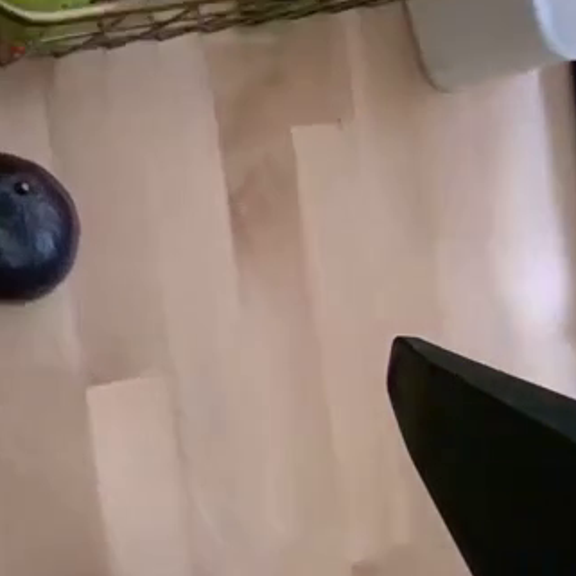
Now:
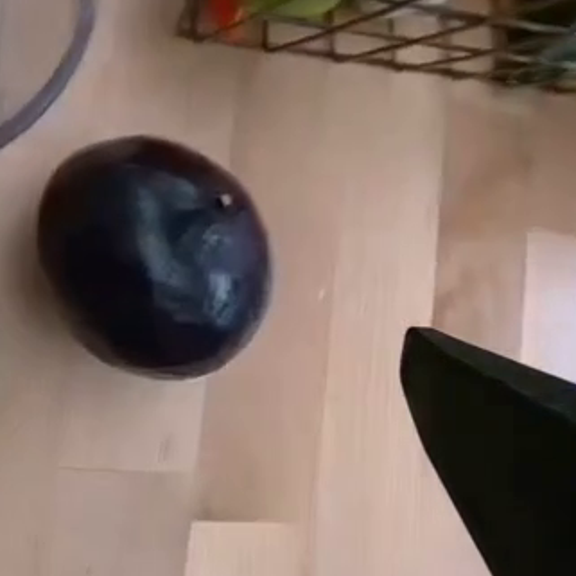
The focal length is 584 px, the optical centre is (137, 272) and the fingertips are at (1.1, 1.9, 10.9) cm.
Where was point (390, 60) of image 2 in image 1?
[154, 36]
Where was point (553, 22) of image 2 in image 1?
out of view
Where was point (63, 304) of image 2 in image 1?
out of view
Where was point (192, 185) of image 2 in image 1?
[6, 182]
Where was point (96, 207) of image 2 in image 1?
out of view
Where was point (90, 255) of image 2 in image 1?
out of view
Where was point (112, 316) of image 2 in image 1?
out of view
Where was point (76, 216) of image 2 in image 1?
out of view
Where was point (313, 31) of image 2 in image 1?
[88, 31]
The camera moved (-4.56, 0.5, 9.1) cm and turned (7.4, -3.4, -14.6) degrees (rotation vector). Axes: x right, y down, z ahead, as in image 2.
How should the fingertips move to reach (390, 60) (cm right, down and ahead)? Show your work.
Match in image 1: (154, 36)
Lens distortion: small
With the camera's turn undone = (154, 36) rotated by (-7.4, 3.4, 14.6) degrees = (235, 134)
Shift in x = 235 - 390 = -155 px
Pixels from centre = 235 - 137 = 98 px
Depth = (focal length * move right - pixels from centre * move ahead) / shift = (584 * (-4.56) - 98 * 9.1) / (-155) = (-2663.04 - 891.8) / (-155) = -3554.84 / (-155) = 22.9 cm
Right of the camera = (x - centre x) * depth / focal length = (390 - 137) * 22.9 / 584 = 9.9 cm
Down from the camera = (y - centre y) * depth / focal length = (60 - 272) * 22.9 / 584 = -8.3 cm
From the fingertips = (right, down, depth) - fingertips = (9.9, -8.3, 22.9) - (1.1, 1.9, 10.9) = (8.8, -10.2, 12.0) cm
Between the fingers? no
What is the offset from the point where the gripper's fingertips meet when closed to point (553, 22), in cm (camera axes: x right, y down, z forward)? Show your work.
Match in image 1: out of view, so can't triangulate
Depth by eye: about 23.0 cm
Right of the camera: about 16.6 cm
Down from the camera: about -10.0 cm
From the fingertips = (right, down, depth) - fingertips = (16.6, -10.0, 23.0) - (1.1, 1.9, 10.9) = (15.5, -11.9, 12.1) cm
Between the fingers? no
